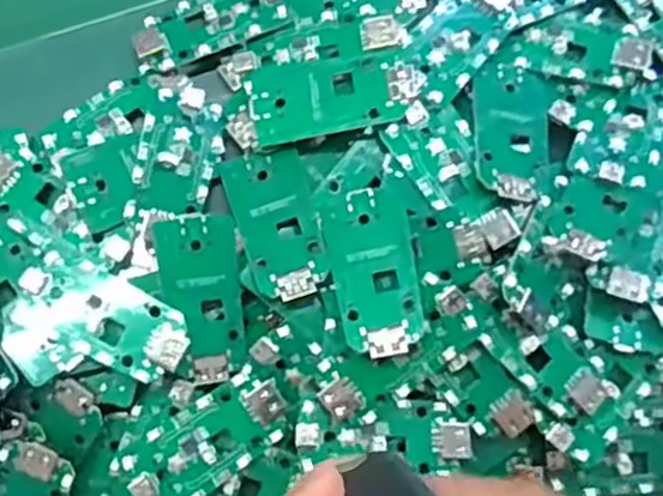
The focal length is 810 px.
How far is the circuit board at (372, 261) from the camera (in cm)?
30.2
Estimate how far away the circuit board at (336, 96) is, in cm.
32.3
